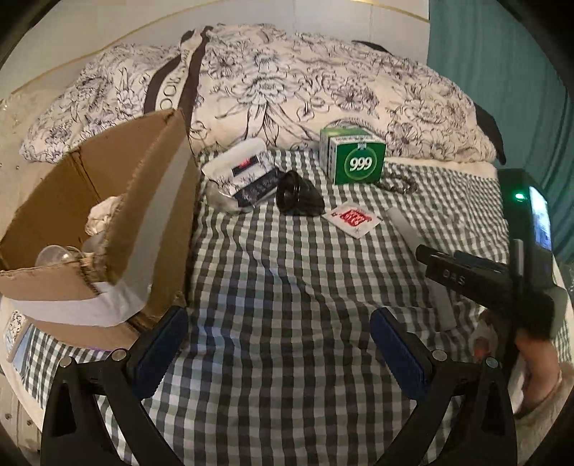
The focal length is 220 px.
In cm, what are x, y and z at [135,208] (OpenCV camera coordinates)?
(-9.0, -2.3, 11.6)

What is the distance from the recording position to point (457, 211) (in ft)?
0.955

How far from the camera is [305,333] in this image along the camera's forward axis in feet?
0.617

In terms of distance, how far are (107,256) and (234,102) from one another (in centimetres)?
39.0

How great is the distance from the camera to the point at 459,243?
0.252 meters

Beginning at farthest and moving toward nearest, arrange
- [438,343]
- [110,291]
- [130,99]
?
[130,99]
[438,343]
[110,291]

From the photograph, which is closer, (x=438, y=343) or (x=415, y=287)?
(x=438, y=343)

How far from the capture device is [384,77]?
1.232 ft

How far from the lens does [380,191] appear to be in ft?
1.078

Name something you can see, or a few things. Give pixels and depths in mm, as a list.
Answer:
- checked bed (287,287): 221 mm
- green box (353,158): 303 mm

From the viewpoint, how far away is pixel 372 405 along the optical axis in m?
0.140

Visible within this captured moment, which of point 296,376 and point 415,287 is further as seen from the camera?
point 415,287

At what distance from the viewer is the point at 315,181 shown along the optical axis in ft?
1.125

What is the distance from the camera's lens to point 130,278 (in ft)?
0.331

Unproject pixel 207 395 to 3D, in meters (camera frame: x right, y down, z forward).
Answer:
(-0.061, 0.129, 0.150)

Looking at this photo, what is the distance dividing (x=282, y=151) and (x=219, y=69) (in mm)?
254

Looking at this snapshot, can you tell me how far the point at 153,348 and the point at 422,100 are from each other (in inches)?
25.17

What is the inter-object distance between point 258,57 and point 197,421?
0.614 meters
